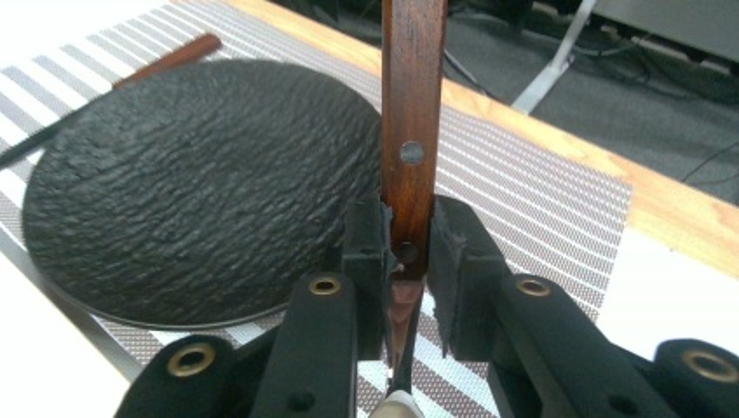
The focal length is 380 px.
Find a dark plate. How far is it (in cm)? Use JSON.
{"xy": [201, 190], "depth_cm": 23.0}
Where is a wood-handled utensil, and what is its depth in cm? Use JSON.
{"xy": [413, 131], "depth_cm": 8.0}
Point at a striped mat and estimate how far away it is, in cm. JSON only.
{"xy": [539, 209], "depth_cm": 25.0}
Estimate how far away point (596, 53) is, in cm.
153.8
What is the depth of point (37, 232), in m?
0.189
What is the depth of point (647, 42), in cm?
158.3
